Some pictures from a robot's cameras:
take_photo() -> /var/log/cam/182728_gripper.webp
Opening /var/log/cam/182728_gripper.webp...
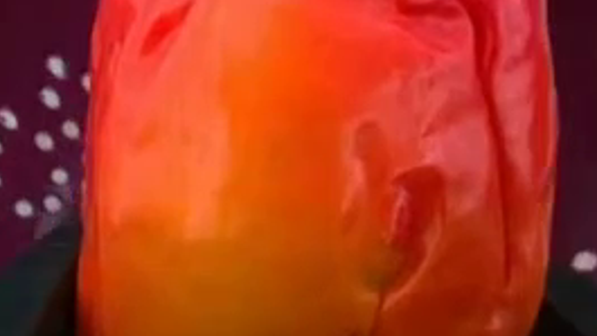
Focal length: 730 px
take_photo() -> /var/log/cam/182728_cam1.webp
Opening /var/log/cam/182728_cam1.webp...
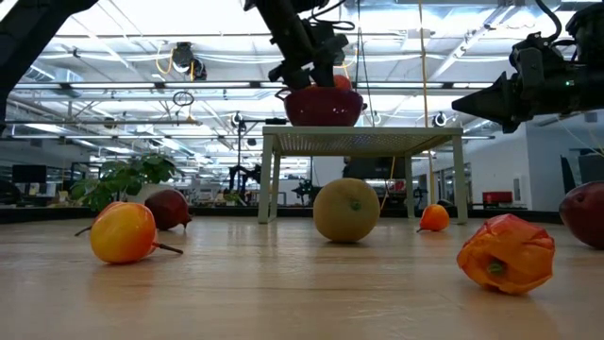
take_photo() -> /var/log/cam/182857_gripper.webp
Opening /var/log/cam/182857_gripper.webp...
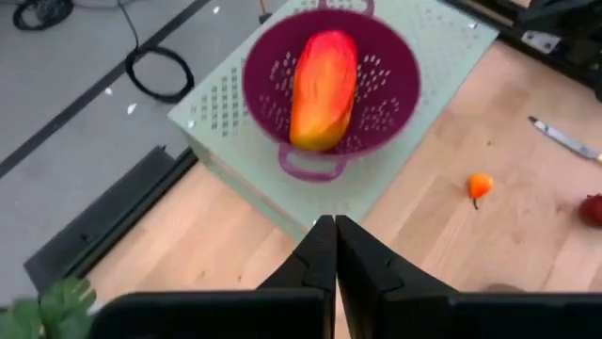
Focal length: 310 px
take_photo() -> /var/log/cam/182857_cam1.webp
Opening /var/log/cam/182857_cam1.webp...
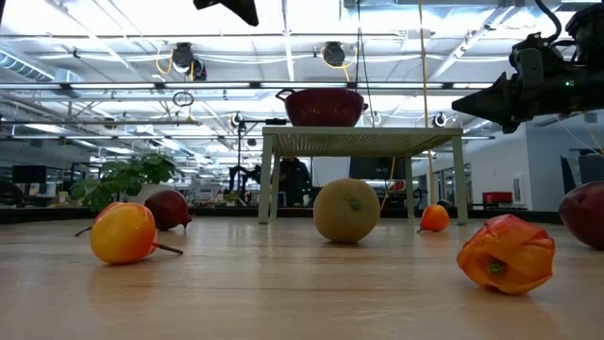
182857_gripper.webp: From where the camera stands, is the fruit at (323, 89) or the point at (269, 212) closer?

I'd say the fruit at (323, 89).

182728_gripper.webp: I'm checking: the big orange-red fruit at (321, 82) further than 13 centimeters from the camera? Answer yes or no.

no

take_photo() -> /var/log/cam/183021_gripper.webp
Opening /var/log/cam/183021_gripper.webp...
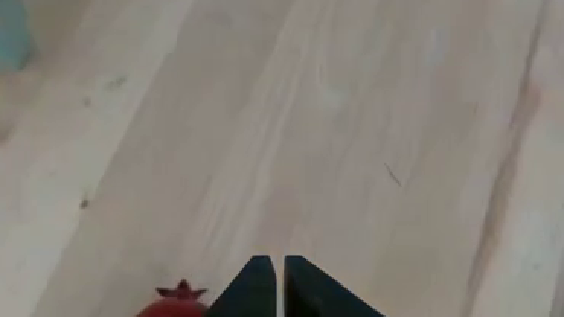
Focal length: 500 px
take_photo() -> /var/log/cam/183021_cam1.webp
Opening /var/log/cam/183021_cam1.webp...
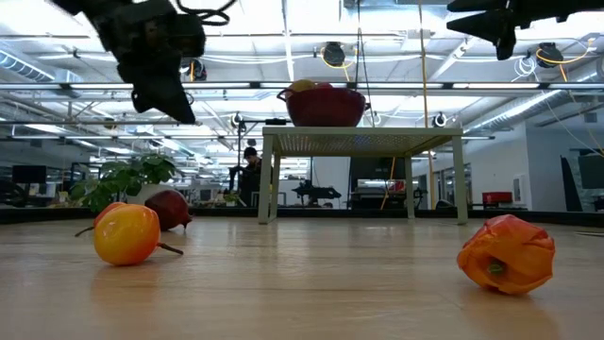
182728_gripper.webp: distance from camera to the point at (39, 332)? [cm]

6.9 centimeters or so.

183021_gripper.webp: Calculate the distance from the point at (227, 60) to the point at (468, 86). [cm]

It comes to 13.8 centimeters.

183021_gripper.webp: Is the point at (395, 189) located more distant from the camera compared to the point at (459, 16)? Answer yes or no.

no

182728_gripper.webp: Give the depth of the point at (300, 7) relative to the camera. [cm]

Around 6.9 centimeters.

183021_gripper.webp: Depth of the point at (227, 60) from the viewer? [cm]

It's 25.8 centimeters away.

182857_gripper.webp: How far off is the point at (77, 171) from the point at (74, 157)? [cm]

Straight line: 7.5 centimeters.

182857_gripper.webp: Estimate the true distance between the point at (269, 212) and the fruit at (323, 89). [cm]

Approximately 23.3 centimeters.

